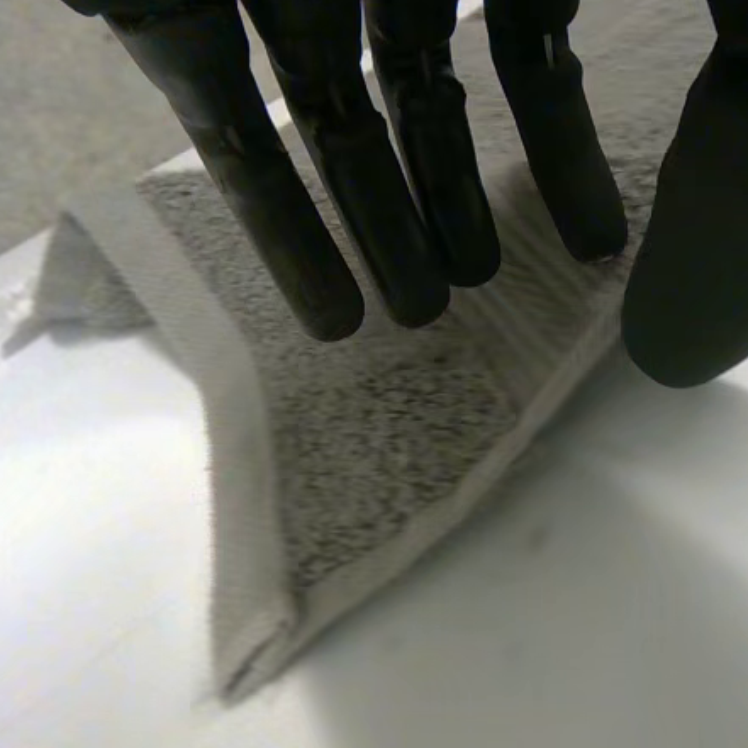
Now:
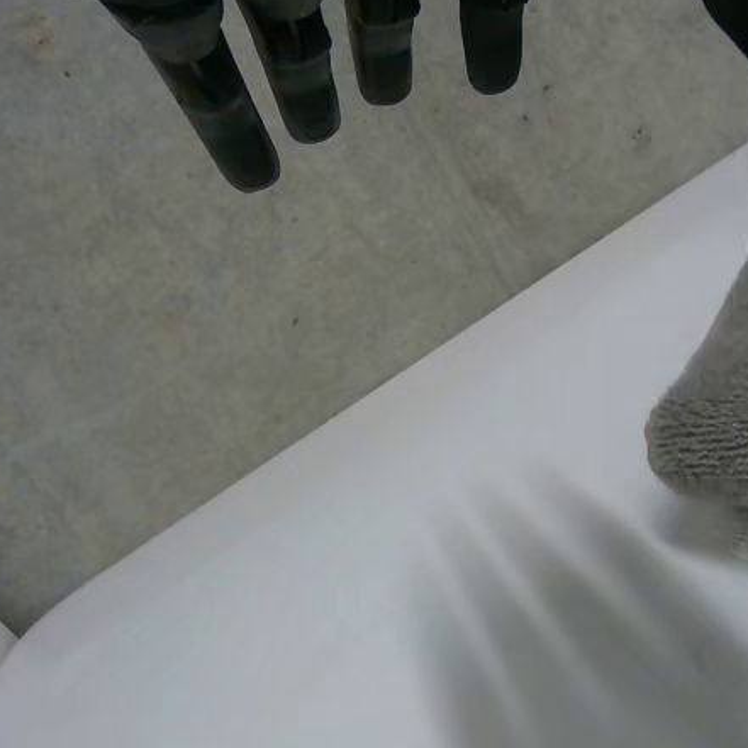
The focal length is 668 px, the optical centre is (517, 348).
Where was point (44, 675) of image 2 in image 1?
out of view
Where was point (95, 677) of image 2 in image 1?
out of view
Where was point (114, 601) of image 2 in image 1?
out of view
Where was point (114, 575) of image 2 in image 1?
out of view
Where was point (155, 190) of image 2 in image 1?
out of view
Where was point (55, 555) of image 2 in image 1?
out of view
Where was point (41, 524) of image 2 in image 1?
out of view
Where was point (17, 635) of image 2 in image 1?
out of view
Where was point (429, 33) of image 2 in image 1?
out of view
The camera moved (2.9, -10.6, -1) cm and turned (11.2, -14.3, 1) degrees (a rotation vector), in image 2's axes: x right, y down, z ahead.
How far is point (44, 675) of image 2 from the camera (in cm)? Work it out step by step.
Same point in image 1: out of view, so can't triangulate
Depth ≈ 48.3 cm
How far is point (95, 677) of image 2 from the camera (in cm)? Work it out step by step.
Same point in image 1: out of view, so can't triangulate
Depth ≈ 44.0 cm
